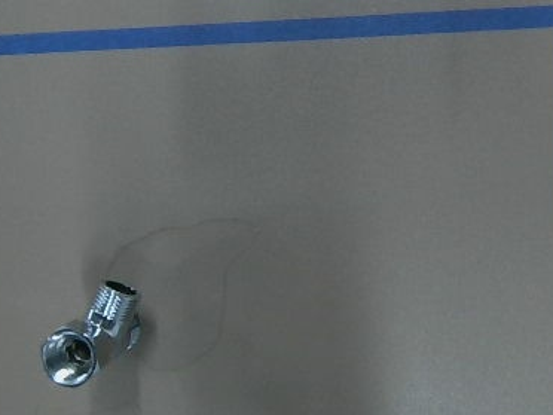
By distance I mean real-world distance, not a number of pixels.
Input: distance the spot at (360, 45) and the spot at (348, 403)
No need to be exact. Spell it out.
Output: seventeen centimetres
Input: distance the spot at (283, 326) and the spot at (547, 79)
No need to be exact. Spell it out.
Output: seventeen centimetres
Input: distance the spot at (488, 411) and the spot at (12, 189)
No need to be exact. Spell it out.
Output: twenty-six centimetres
Input: So how far away from us is the spot at (12, 189) in this picture? No need to be exact. Spell it out.
Output: thirty-five centimetres
Input: I want to know how far the spot at (360, 45) is from the camera. No need to be exact. Spell it out.
Output: thirty-two centimetres
Input: What depth would a depth sensor at the camera report for the spot at (509, 182)? No need to be exact. Spell it out.
Output: thirty-two centimetres
Input: The spot at (348, 403) is how far from the camera? No need to be exact. Spell it out.
Output: thirty-three centimetres
